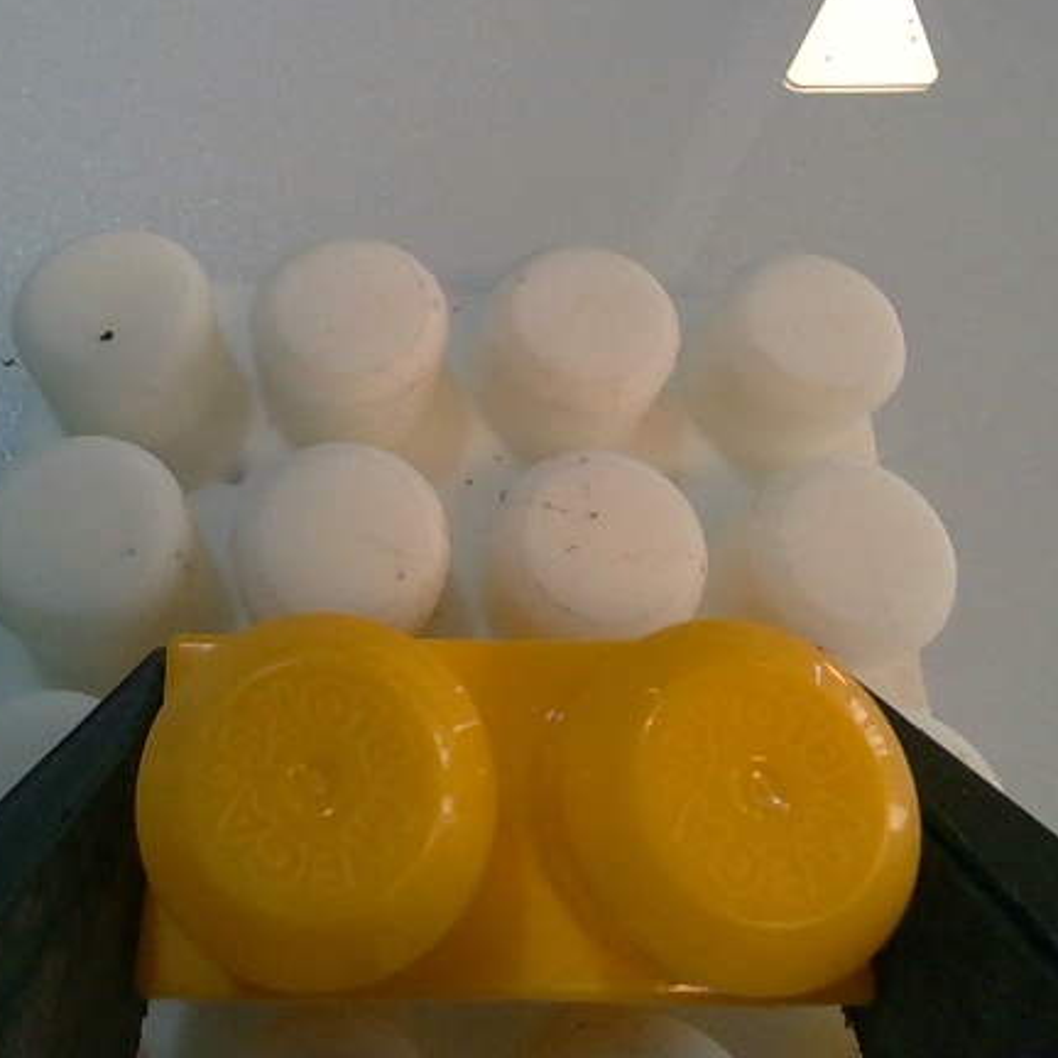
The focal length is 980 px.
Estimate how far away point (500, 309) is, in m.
0.13
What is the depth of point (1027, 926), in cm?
6.6
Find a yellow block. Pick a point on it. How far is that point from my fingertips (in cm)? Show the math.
Where the fingertips would meet: pixel (476, 688), depth ≈ 10.2 cm
Yellow block: pixel (390, 814), depth ≈ 6.7 cm
Ahead = object depth - fingertip depth = 6.7 - 10.2 = -3.5 cm
Right of the fingertips ≈ -0.9 cm
Down from the fingertips ≈ 0.1 cm
Total distance = sqrt(ahead^2 + right^2 + down^2) = sqrt((-3.5)^2 + (-0.9)^2 + 0.1^2) = 3.6 cm
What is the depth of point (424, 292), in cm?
12.7
